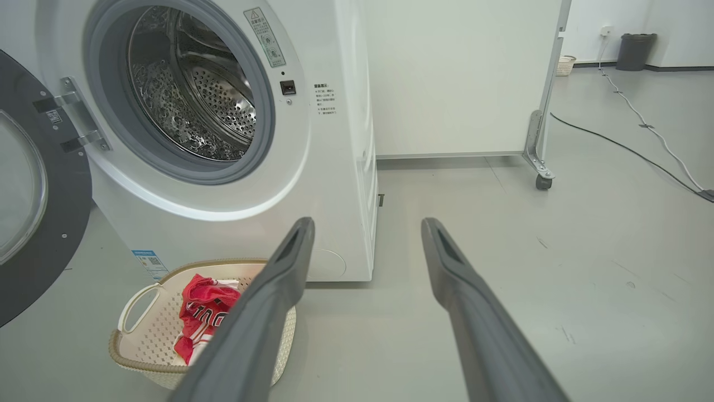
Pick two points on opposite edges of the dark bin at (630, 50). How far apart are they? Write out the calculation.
Real span ≈ 26.3 cm
Edges: (619, 48), (649, 54)
Span in the image = √((649 - 619)² + (54 - 48)²) = 31 px
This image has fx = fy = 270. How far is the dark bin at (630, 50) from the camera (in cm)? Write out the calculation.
Depth = focal length × real span / span in the image = 270 × 26.3 / 31 = 229.1 cm
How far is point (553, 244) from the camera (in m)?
0.717
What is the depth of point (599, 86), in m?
1.934
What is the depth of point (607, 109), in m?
1.545
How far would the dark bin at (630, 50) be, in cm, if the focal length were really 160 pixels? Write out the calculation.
Depth = focal length × real span / span in the image = 160 × 26.3 / 31 = 135.7 cm
